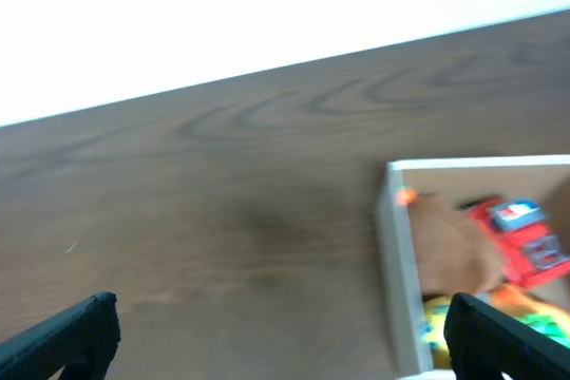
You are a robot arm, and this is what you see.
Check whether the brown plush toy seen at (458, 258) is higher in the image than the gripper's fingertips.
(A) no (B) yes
(B)
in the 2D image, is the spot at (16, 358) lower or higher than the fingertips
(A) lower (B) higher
(A)
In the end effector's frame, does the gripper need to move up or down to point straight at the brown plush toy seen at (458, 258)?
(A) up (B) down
(B)
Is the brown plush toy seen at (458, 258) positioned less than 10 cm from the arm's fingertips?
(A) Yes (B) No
(B)
